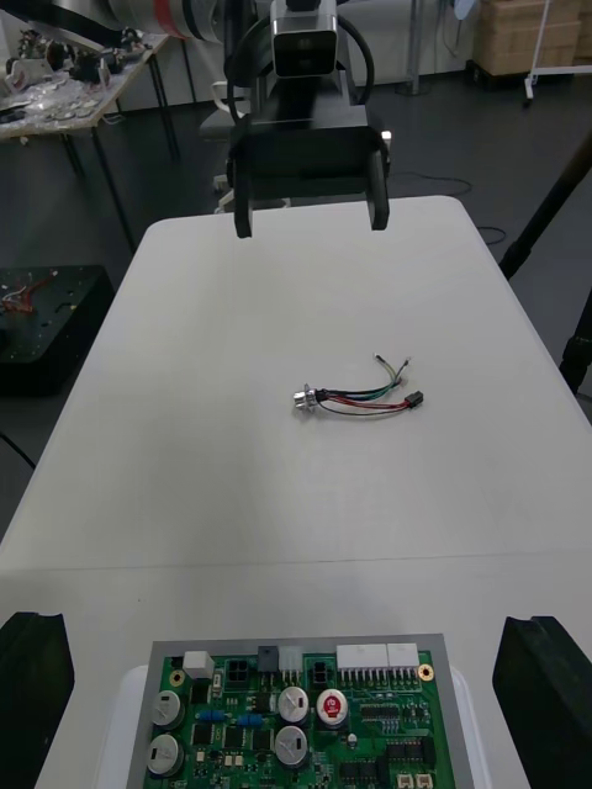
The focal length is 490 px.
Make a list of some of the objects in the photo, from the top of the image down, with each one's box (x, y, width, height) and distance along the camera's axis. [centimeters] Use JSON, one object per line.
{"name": "white metal stand", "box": [524, 0, 68, 105], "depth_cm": 389.2}
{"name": "cardboard box", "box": [475, 21, 106, 33], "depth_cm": 382.4}
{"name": "cardboard box", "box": [474, 44, 102, 31], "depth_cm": 394.3}
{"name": "wire harness connector", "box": [294, 354, 129, 63], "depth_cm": 66.2}
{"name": "green circuit board", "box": [144, 651, 311, 138], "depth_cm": 27.5}

